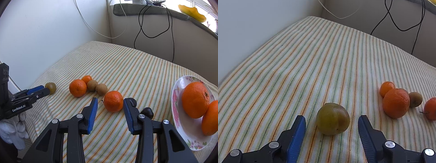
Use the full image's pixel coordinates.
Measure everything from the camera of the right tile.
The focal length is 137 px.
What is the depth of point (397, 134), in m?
0.15
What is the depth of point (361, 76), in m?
0.21
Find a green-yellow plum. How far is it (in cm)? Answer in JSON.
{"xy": [332, 118], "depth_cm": 11.7}
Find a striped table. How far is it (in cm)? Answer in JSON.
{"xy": [312, 59], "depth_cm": 21.1}
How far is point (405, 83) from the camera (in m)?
0.23
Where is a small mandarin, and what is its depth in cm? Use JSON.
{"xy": [432, 108], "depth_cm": 16.9}
